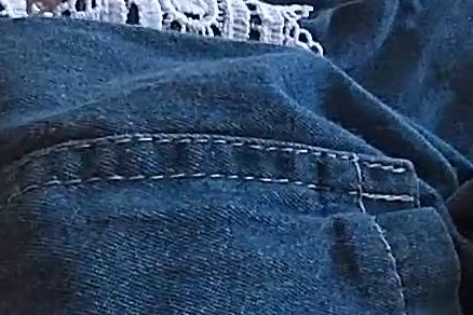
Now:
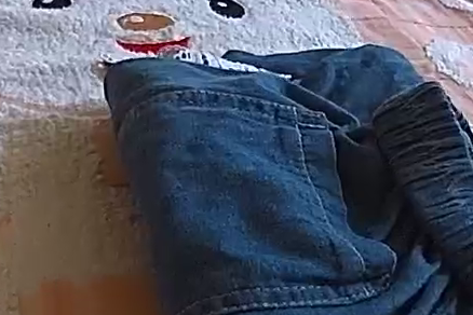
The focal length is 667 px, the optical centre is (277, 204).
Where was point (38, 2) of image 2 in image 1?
out of view
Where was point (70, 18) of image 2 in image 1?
out of view
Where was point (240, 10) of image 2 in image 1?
out of view
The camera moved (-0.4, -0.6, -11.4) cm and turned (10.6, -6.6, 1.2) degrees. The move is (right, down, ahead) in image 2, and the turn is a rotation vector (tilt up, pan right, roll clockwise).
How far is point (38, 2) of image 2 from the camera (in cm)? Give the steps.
In image 1: out of view, so can't triangulate
Depth by eye: about 38.2 cm
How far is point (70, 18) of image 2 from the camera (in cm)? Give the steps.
In image 1: out of view, so can't triangulate
Depth by eye: about 36.5 cm
